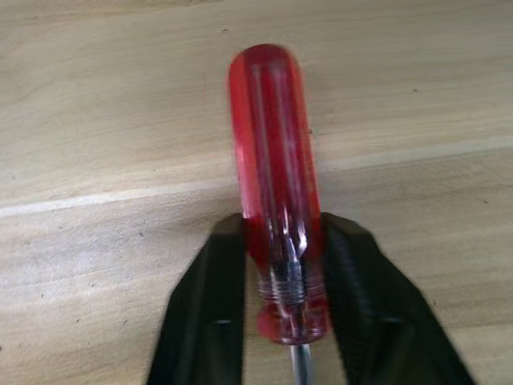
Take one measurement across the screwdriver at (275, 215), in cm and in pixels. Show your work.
Real size ≈ 2.3 cm
Endpoints: (244, 220), (319, 209)
Size in pixels = √((319 - 244)² + (220 - 209)²) = 76 px
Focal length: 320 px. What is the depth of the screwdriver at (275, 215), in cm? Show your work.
Distance from the camera = focal length × real size / size in pixels = 320 × 2.3 / 76 = 9.7 cm
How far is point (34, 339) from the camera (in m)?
0.109
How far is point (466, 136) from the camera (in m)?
0.113
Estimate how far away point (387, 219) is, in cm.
11.1
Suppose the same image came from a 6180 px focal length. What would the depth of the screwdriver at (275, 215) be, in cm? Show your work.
Distance from the camera = focal length × real size / size in pixels = 6180 × 2.3 / 76 = 187.0 cm
